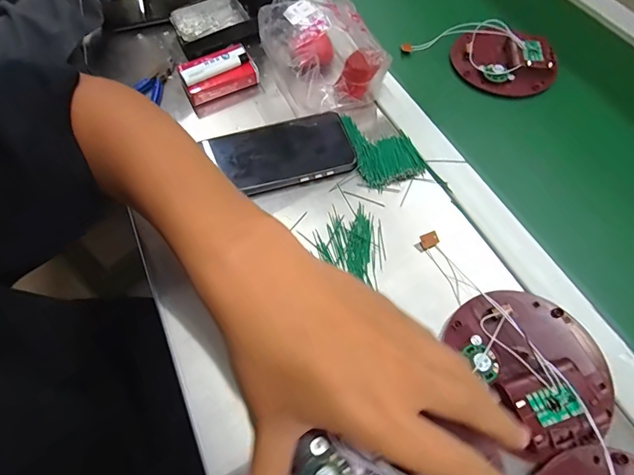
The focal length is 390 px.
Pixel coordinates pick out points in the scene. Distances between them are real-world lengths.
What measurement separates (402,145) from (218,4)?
33.8cm

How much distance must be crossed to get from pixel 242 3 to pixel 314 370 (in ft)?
1.754

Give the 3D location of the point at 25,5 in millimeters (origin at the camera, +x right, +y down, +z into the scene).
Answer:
(-337, -268, 416)

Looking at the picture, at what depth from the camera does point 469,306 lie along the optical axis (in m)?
0.347

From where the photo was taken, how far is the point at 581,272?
535mm

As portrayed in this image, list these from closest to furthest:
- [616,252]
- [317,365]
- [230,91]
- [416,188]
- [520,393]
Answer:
[317,365], [520,393], [416,188], [230,91], [616,252]

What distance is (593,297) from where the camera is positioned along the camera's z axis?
52.2cm

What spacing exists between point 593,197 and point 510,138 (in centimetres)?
12.8

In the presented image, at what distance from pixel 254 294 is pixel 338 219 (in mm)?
214

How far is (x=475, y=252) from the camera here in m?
0.388

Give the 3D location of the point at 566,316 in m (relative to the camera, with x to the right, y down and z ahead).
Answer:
(0.204, 0.064, 0.346)

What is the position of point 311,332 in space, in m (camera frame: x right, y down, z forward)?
(-0.003, 0.045, 0.192)

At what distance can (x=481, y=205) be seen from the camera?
40.0 centimetres

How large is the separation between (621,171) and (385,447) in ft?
1.717

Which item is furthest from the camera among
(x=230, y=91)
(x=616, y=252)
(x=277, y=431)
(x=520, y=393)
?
(x=616, y=252)

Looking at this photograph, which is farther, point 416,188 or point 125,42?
point 125,42

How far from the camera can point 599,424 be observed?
305mm

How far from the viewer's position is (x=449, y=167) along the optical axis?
0.418 m

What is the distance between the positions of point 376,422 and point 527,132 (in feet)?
1.672

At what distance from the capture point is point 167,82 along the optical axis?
1.578 ft

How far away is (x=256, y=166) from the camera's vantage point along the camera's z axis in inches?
15.89

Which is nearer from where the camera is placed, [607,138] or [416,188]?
[416,188]

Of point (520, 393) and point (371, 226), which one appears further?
point (371, 226)
